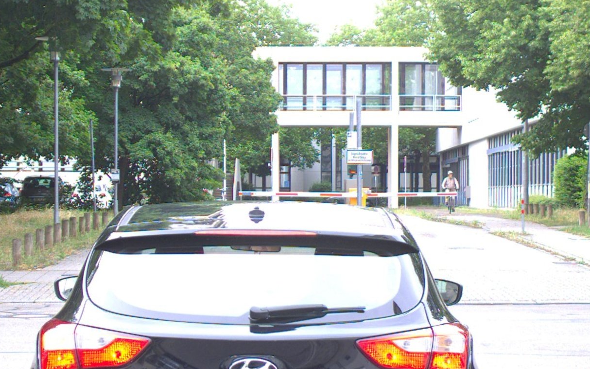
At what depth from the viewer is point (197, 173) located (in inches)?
2224

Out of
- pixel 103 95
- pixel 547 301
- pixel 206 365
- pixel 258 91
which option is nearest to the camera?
pixel 206 365

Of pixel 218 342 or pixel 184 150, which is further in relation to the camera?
pixel 184 150

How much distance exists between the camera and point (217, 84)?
56746 millimetres

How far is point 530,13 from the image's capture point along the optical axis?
1892 inches

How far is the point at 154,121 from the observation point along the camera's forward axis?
186 ft

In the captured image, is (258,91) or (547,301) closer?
(547,301)

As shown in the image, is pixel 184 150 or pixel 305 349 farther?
pixel 184 150

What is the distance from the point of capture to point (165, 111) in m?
57.1

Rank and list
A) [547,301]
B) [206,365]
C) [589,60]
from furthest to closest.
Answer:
[589,60]
[547,301]
[206,365]

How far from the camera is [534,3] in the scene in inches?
1905

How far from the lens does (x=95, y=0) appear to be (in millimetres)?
29758

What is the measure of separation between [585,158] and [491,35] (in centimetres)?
1074

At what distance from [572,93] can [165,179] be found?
1681 cm

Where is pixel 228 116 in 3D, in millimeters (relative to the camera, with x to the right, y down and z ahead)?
(-2398, -2421, 60184)

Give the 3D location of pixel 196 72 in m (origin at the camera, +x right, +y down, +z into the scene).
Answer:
(-3.32, -3.76, 56.11)

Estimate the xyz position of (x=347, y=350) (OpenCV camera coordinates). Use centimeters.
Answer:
(17, 55, 555)

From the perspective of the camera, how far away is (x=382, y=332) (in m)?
5.78

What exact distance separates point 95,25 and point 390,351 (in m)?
25.6

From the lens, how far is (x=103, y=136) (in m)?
54.7

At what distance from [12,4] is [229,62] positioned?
27141 millimetres

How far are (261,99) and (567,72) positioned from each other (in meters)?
20.6

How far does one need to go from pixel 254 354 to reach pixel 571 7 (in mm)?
38921
